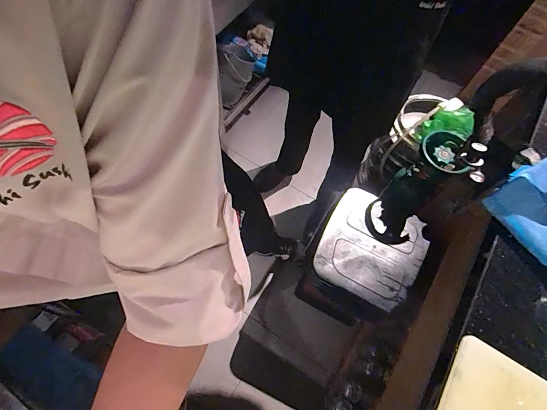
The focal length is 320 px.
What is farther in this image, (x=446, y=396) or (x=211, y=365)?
(x=211, y=365)

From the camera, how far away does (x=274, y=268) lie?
4.150ft

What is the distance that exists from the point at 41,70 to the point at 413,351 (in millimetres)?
1192

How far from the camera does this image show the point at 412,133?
999mm

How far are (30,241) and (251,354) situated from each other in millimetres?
1066

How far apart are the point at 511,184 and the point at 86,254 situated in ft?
2.257

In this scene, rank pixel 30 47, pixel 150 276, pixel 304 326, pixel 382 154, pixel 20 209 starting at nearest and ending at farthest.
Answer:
pixel 30 47 < pixel 20 209 < pixel 150 276 < pixel 382 154 < pixel 304 326

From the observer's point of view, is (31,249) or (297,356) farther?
(297,356)

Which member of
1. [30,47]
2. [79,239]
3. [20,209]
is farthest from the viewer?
[79,239]

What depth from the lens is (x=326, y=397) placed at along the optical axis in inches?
42.56

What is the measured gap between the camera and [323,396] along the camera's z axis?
3.563 feet

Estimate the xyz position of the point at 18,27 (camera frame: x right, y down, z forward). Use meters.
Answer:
(-0.085, -0.060, 0.107)

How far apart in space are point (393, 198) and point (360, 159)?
0.180 meters

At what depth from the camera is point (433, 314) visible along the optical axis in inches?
41.12

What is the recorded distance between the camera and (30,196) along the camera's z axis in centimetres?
16.4

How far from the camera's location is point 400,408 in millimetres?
994

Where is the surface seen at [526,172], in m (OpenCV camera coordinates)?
(0.482, -0.063, 0.613)

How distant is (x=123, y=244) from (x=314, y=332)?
1108mm

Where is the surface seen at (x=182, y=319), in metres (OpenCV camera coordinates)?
(-0.062, 0.079, 0.221)

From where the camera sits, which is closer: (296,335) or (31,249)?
(31,249)

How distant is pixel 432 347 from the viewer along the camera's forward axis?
1.018 m

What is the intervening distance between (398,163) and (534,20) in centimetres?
82.3

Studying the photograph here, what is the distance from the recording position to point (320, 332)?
1179mm
